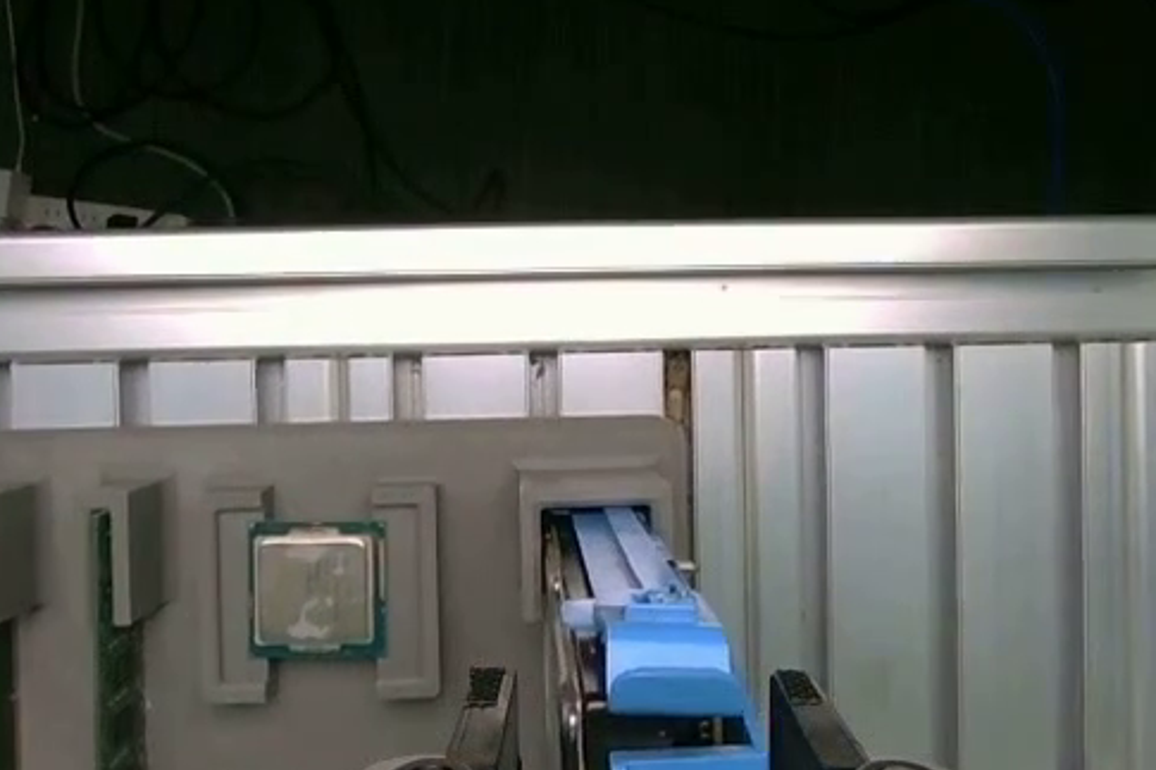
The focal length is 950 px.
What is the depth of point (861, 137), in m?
1.109
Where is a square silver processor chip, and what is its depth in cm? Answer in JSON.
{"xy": [315, 582], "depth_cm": 25.3}
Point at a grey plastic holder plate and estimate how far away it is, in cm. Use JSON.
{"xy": [454, 487], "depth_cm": 26.6}
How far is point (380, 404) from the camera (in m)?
0.273
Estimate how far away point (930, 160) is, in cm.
111.4
